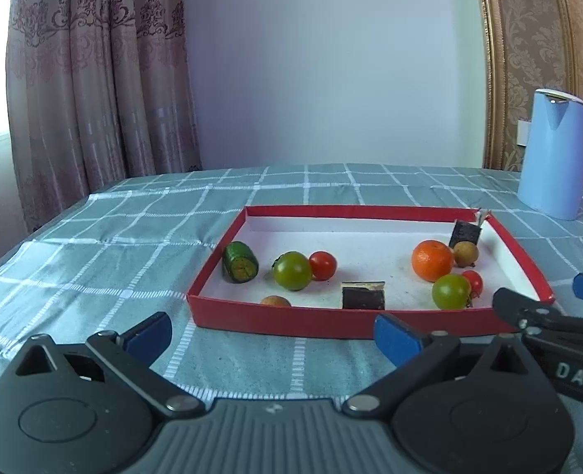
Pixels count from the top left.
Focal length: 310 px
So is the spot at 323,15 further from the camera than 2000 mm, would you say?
no
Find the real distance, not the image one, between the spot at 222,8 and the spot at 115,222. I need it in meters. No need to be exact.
1.13 m
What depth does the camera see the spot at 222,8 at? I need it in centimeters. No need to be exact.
104 cm
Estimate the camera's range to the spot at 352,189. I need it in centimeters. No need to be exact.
54 cm
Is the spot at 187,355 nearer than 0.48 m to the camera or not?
yes
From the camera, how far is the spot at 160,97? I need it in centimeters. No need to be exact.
112 cm
